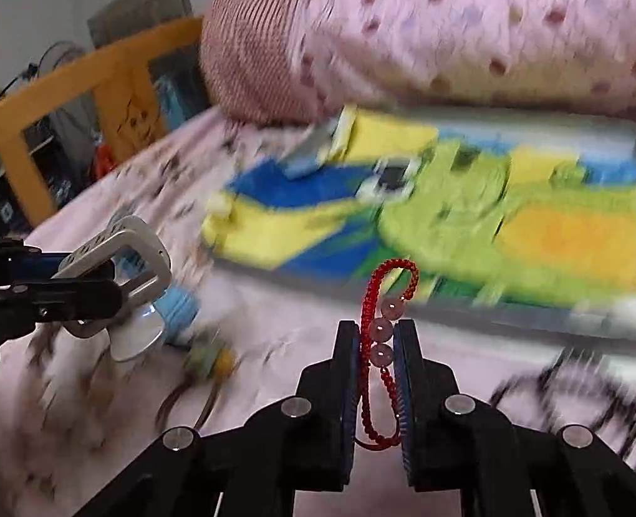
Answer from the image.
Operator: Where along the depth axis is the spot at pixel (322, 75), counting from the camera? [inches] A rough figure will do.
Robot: 16
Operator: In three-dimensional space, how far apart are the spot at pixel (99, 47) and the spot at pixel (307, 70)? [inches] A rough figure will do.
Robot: 79
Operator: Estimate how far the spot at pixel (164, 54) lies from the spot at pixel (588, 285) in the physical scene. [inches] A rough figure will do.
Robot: 28
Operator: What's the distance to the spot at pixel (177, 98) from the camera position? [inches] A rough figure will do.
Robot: 65
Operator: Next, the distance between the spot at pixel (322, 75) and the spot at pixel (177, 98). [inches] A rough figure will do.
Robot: 60
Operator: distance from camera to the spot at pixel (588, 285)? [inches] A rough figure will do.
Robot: 8
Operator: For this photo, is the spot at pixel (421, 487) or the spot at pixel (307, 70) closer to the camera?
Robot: spot at pixel (421, 487)
